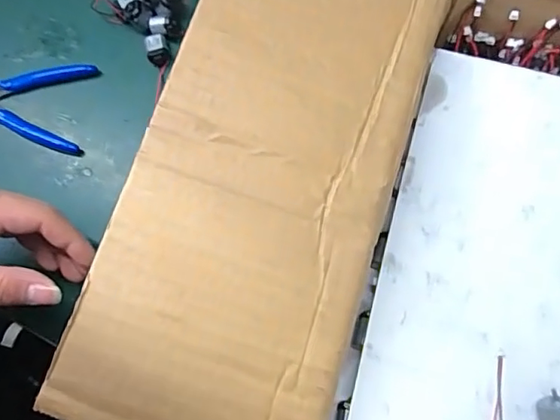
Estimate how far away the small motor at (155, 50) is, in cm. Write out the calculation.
Opposite edges: (159, 33), (159, 68)
Actual size ~ 3.0 cm
Size in pixels = 68 - 33 = 35 px
Focal length ~ 540 px
Distance from the camera = focal length * actual size / size in pixels = 540 * 3.0 / 35 = 46.3 cm
